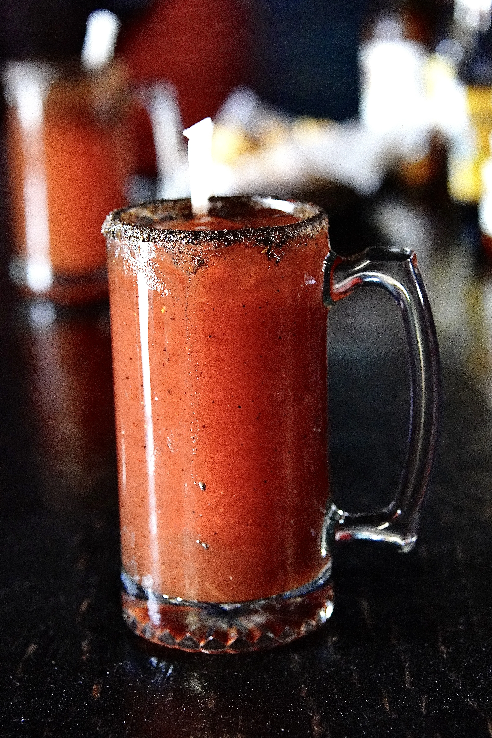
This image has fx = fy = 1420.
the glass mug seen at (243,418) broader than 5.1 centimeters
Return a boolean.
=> true
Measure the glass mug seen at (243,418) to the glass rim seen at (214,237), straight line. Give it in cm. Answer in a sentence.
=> A straight line from the glass mug seen at (243,418) to the glass rim seen at (214,237) would be 6.6 centimeters long.
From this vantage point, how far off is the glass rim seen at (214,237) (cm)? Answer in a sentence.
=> The distance between the lens and the glass rim seen at (214,237) is 50.0 centimeters.
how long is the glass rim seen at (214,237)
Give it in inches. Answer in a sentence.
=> The estimate for the length of the glass rim seen at (214,237) is 3.2 inches.
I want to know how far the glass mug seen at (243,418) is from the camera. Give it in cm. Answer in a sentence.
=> From where the picture was taken, the glass mug seen at (243,418) is about 51.2 centimeters away.
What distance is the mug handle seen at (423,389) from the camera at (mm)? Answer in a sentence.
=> The mug handle seen at (423,389) is at a depth of 530 millimeters.
